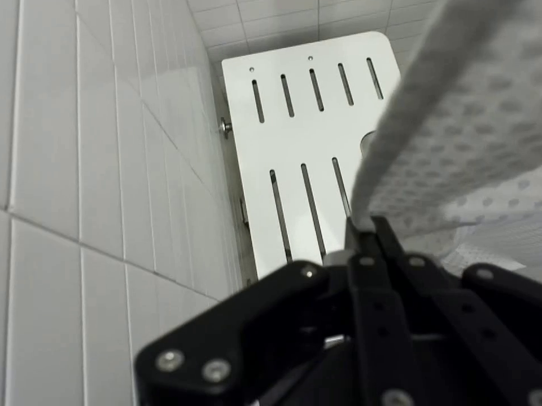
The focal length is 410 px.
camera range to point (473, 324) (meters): 0.089
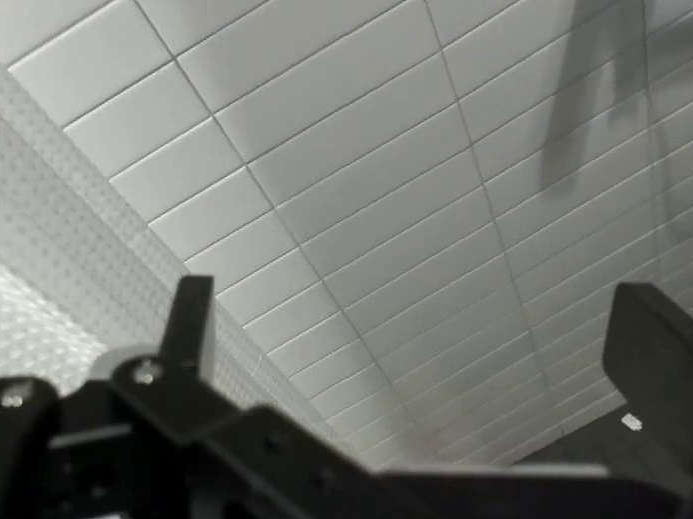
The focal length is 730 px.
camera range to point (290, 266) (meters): 0.901
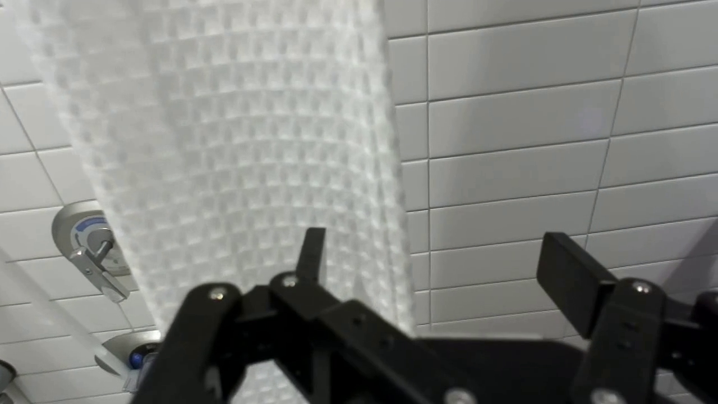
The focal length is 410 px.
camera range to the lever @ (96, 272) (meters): 0.502
